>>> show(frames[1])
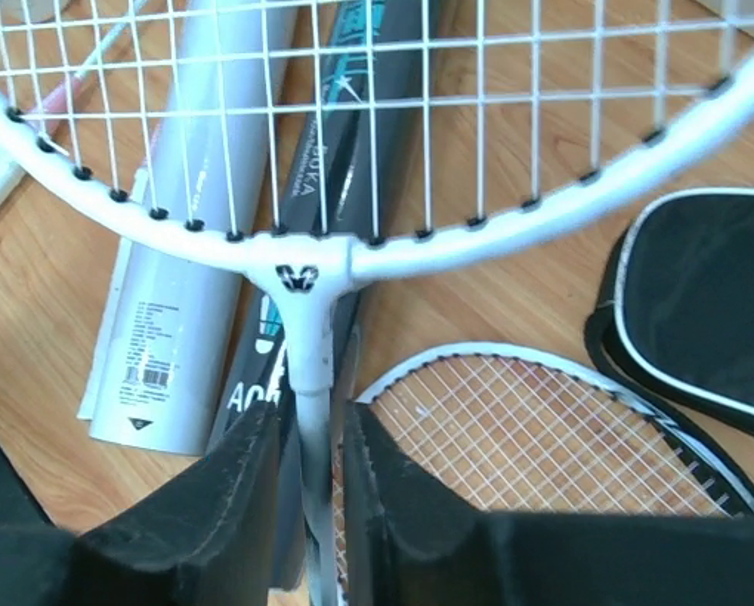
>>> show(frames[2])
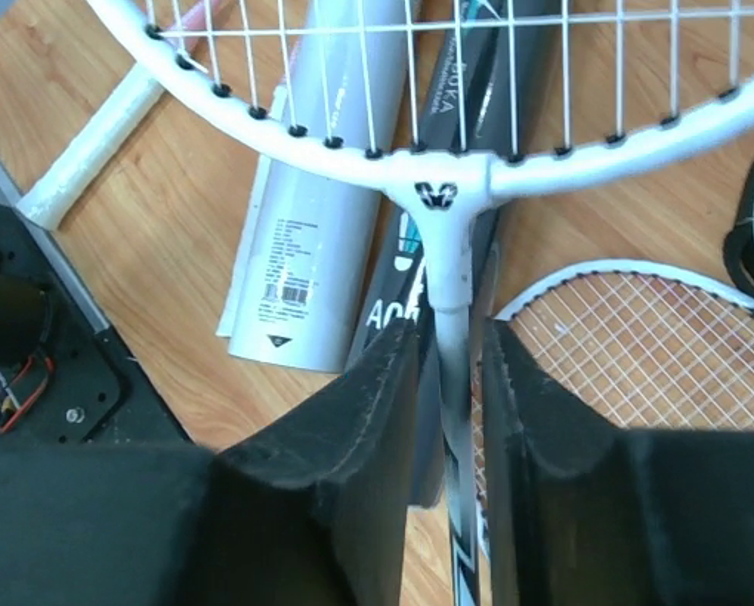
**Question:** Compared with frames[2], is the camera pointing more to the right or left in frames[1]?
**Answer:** Right

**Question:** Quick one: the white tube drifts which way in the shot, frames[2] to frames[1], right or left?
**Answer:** Left

